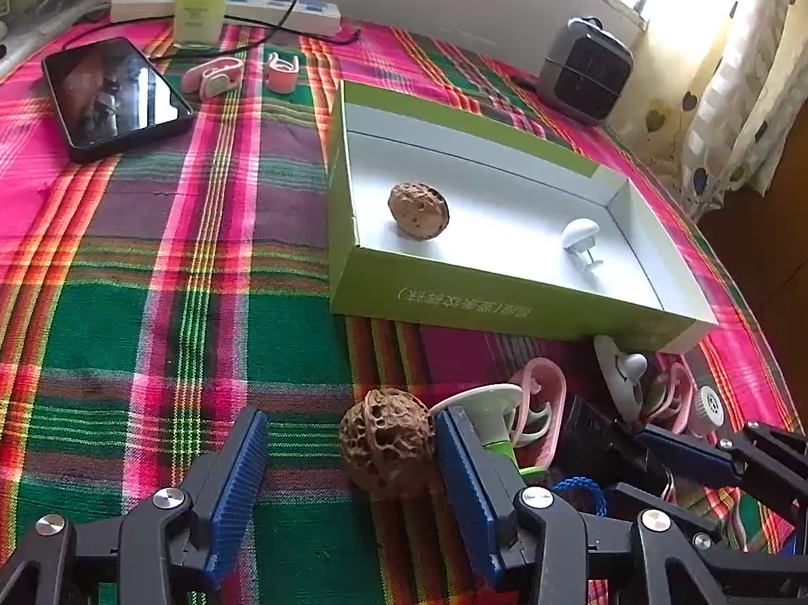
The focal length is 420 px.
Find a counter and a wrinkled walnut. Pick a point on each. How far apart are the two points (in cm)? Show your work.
Counter: at (12, 271), depth ≈ 13.0 cm
Wrinkled walnut: at (387, 440), depth ≈ 11.6 cm
Gap in the image plane ≈ 15.9 cm
Depth gap = 13.0 - 11.6 = 1.4 cm
Distance = √(gap in the image plane² + depth gap²) = √(15.9² + 1.4²) = 16.0 cm
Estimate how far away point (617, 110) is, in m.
0.652
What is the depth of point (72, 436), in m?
0.106
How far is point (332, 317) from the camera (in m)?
0.160
